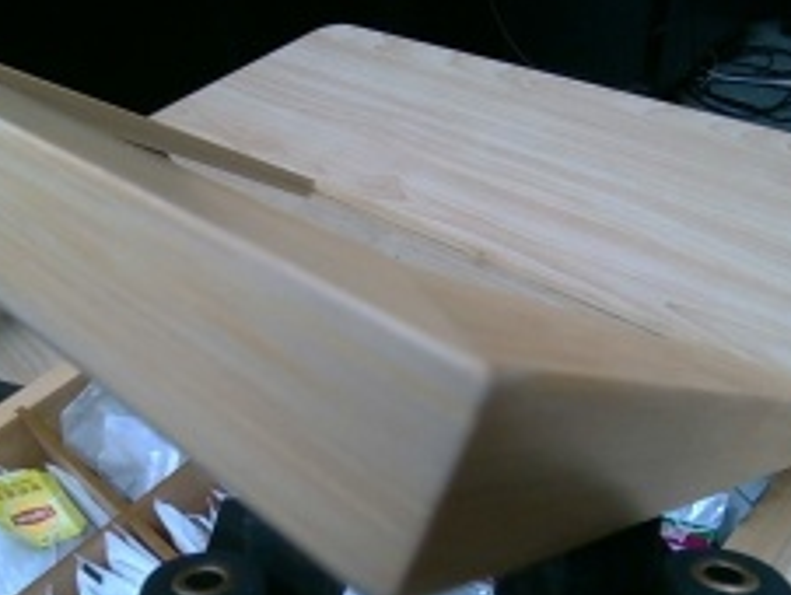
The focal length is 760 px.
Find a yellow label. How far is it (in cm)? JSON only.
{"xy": [22, 495], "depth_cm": 25.3}
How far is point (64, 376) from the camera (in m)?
0.28
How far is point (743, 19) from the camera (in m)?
2.19
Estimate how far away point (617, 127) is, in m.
0.49
